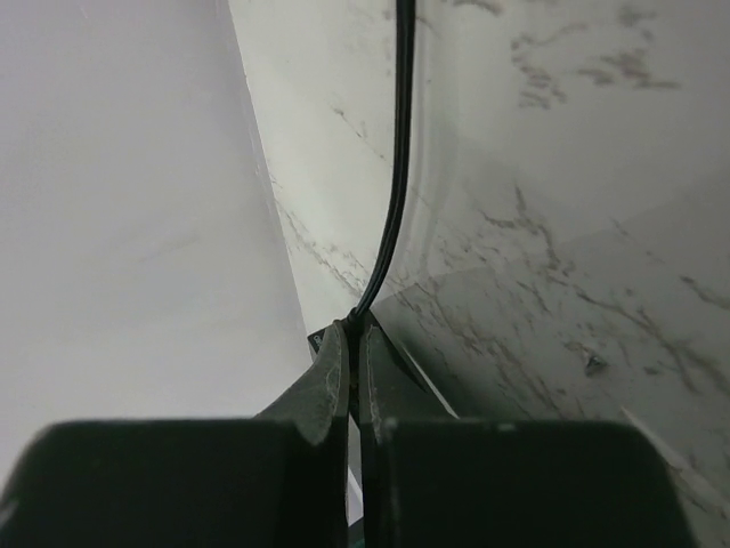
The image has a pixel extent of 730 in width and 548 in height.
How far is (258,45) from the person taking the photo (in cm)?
15.7

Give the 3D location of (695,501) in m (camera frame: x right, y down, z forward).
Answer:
(0.046, 0.031, 0.061)

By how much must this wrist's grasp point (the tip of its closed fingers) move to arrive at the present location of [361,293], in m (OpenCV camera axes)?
(0.001, -0.014, 0.021)

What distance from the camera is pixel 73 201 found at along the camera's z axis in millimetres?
208

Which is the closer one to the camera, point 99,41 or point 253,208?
point 99,41

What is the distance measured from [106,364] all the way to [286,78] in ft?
0.797

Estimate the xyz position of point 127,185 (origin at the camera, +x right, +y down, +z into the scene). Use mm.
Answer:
(-115, -44, 217)

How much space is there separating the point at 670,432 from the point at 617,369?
0.033ft

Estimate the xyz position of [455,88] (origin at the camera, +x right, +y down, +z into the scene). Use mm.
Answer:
(15, -30, 71)

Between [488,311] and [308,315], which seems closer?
[488,311]

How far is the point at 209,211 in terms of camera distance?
0.255 meters

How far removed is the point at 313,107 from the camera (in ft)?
0.438

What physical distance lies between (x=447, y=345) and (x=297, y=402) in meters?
0.047

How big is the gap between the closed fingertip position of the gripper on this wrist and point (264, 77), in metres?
0.103

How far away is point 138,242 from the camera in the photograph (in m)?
0.244

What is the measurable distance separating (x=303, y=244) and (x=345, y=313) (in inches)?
1.75

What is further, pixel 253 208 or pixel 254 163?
pixel 253 208

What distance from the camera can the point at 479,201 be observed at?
0.256 feet

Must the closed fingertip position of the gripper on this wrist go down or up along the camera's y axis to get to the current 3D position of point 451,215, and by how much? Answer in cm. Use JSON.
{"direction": "up", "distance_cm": 3.3}

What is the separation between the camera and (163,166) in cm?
22.1

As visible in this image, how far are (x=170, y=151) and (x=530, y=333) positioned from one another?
199 mm

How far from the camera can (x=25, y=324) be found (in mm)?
239

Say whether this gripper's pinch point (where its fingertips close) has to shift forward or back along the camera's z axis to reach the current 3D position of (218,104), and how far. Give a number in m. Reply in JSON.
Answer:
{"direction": "forward", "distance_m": 0.066}

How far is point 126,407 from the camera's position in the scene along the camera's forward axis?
336 millimetres

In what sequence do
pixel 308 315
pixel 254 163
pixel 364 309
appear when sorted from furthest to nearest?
1. pixel 308 315
2. pixel 254 163
3. pixel 364 309

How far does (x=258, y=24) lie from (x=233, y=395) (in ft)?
1.110

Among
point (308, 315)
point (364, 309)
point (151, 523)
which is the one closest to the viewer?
point (151, 523)
